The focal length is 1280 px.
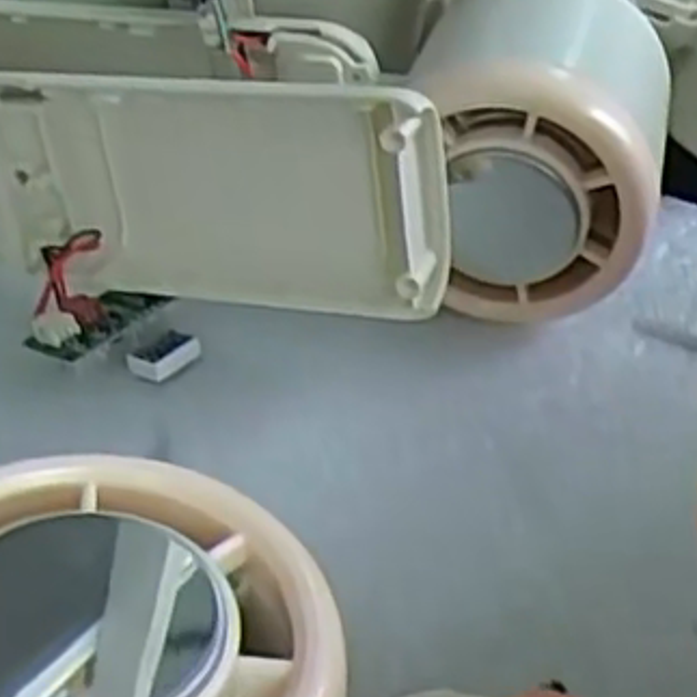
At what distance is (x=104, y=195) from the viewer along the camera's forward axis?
0.249 metres

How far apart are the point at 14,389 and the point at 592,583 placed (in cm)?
10.9

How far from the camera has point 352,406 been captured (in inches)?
9.58

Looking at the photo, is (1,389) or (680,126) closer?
(1,389)

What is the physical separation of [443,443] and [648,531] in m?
0.040

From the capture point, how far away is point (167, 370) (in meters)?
0.245

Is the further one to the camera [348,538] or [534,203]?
[534,203]

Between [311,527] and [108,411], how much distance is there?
0.045 metres

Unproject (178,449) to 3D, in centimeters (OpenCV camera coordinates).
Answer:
(-3.1, 1.9, 23.4)

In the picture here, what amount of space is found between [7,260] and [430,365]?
8.6 centimetres

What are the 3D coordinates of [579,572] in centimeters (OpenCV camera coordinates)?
(3.9, 3.8, 21.4)

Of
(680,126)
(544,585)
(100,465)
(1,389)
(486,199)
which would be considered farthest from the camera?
(680,126)

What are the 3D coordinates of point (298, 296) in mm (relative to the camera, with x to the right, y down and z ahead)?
(-9, -10, 237)

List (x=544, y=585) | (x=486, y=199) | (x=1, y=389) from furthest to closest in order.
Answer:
1. (x=486, y=199)
2. (x=1, y=389)
3. (x=544, y=585)

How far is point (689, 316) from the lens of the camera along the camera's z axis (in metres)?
0.270

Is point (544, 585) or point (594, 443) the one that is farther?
point (594, 443)

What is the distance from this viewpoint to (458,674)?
198 mm

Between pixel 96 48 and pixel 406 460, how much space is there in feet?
0.378

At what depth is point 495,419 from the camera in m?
0.241

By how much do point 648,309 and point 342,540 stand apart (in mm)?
91

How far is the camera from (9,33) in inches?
10.91

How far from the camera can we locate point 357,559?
0.706 feet

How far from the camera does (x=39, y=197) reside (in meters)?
0.248
